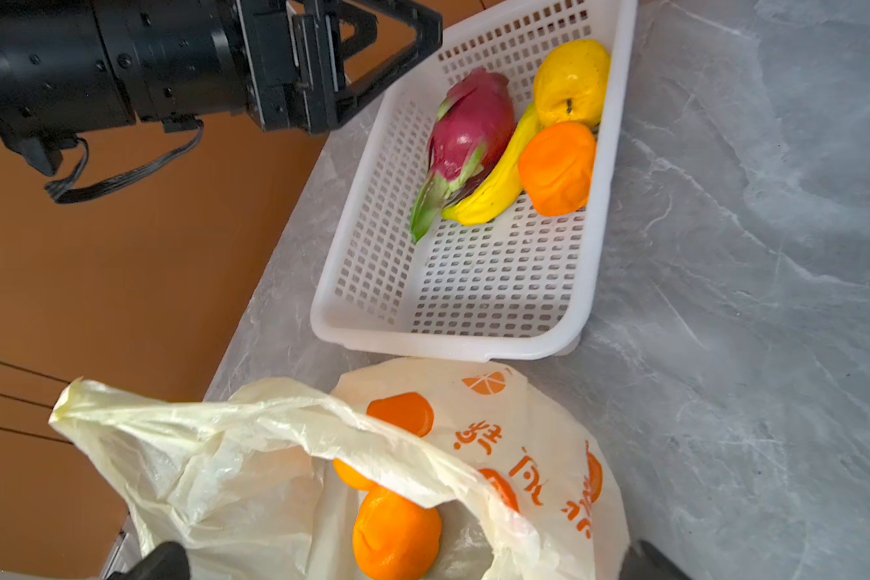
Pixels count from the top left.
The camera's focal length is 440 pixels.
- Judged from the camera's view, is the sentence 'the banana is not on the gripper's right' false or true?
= false
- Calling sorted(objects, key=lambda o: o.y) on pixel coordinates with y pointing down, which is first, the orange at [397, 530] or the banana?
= the banana
